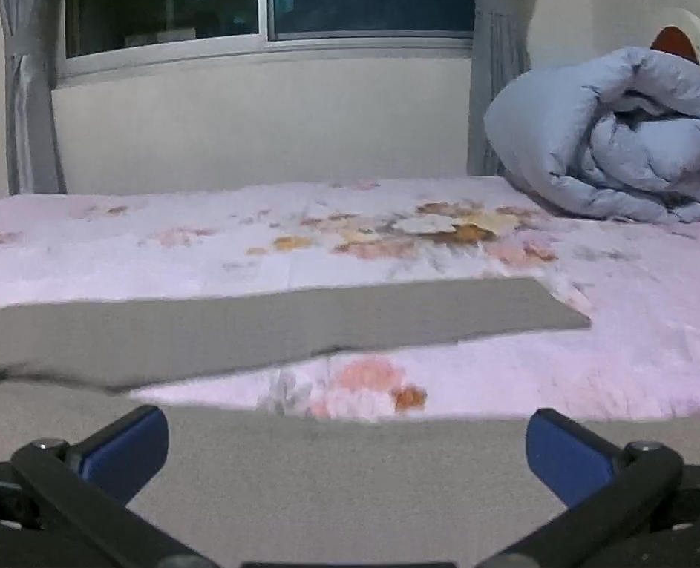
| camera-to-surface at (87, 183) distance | 1923 millimetres |
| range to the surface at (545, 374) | 459 millimetres |
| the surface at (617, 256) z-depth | 777 millimetres |
